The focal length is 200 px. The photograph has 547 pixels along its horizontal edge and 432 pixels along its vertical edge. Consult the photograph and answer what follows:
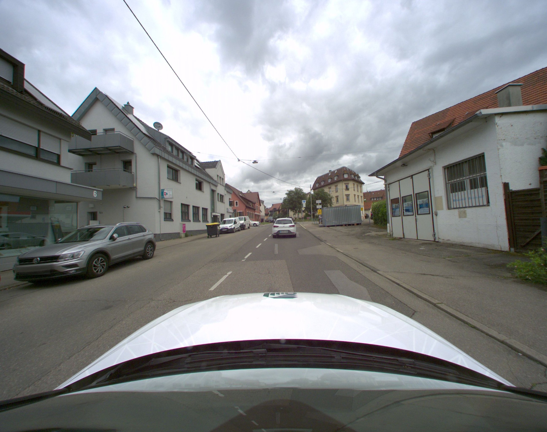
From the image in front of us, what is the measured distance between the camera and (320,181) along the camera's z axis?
71.9 metres

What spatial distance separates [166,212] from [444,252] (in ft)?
63.4

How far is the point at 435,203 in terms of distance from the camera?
9.01m

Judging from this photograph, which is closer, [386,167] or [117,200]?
[386,167]

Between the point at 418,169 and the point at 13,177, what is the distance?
53.8ft

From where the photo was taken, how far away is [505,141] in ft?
21.3

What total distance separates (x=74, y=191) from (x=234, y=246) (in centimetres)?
766

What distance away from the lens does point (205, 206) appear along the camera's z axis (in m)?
26.0

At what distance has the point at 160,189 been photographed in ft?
56.4

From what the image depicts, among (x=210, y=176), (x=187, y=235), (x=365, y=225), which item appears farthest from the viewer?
(x=210, y=176)

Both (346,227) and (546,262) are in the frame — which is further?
(346,227)

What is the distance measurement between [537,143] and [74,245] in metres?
14.4

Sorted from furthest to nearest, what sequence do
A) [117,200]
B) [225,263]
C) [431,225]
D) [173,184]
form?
[173,184]
[117,200]
[431,225]
[225,263]

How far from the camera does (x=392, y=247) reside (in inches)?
339

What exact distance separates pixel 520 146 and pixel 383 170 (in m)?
6.14

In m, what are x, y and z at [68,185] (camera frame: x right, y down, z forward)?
(-9.25, -1.28, 9.04)

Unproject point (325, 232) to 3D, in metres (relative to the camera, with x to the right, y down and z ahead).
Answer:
(4.15, 1.47, 17.64)

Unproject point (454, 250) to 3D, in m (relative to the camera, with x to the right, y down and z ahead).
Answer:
(6.08, 1.22, 7.03)

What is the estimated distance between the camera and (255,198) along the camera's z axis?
5984 cm

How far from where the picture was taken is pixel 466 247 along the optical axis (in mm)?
7271

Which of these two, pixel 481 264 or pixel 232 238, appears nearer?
pixel 481 264

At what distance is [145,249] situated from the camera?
8.74m

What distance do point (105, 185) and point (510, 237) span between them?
21995 mm
